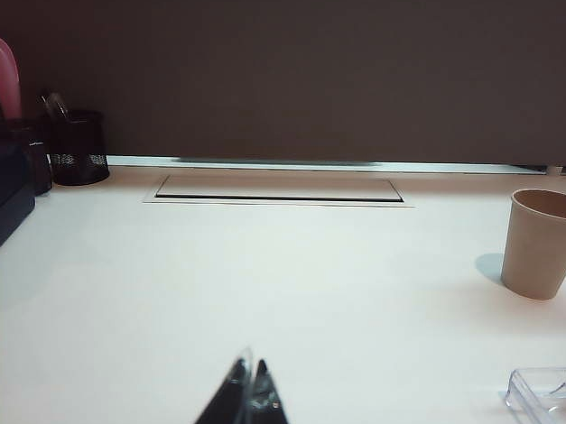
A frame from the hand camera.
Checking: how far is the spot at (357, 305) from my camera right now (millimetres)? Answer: 385 millimetres
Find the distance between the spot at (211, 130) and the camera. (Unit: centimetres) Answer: 68.1 centimetres
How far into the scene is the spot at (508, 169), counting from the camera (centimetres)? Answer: 75.8 centimetres
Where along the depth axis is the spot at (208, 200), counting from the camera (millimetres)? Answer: 595 millimetres
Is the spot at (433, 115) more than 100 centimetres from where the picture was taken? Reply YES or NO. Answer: NO
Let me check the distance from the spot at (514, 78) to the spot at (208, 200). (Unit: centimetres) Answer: 51.8 centimetres
